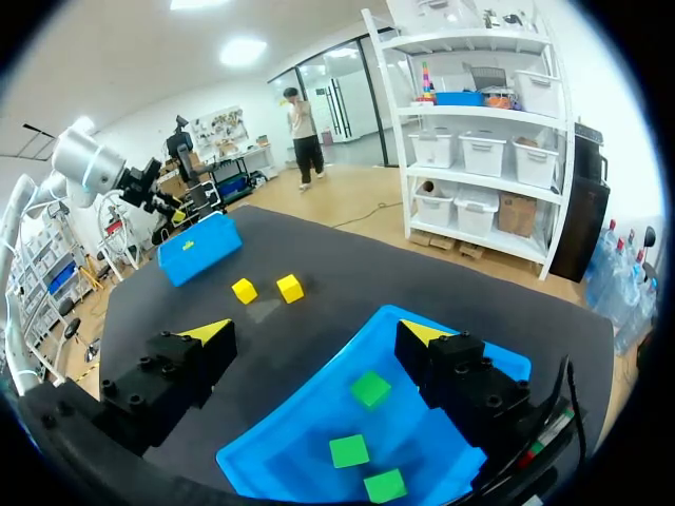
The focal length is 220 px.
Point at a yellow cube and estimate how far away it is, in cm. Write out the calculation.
Location: (289, 285)
Opposite edges: (285, 277), (296, 299)
Size in the image = √((296 − 285)² + (299 − 277)²) = 25 px
Actual size ≈ 4.1 cm
Distance from the camera = focal length × actual size / size in the image = 220 × 4.1 / 25 = 36.1 cm
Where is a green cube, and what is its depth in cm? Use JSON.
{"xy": [371, 389], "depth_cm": 17.9}
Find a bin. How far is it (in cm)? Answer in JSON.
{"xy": [477, 205], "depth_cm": 109.7}
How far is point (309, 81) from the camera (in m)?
3.22
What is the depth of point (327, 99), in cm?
326.4
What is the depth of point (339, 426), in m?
0.17
